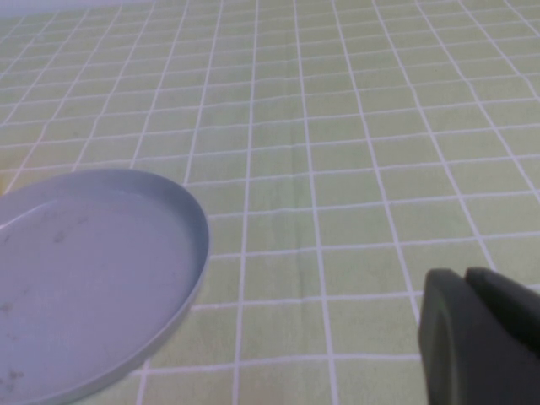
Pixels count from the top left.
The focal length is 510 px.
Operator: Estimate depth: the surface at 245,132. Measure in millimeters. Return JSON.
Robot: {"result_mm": 461}
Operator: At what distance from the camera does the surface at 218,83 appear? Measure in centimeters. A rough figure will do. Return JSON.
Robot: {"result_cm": 54}
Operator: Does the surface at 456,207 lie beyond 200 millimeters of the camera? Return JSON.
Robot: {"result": true}
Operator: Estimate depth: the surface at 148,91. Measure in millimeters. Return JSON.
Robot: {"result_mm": 542}
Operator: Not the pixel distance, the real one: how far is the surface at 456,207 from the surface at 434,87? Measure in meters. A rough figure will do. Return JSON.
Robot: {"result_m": 0.18}
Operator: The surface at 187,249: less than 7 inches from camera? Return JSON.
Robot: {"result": false}
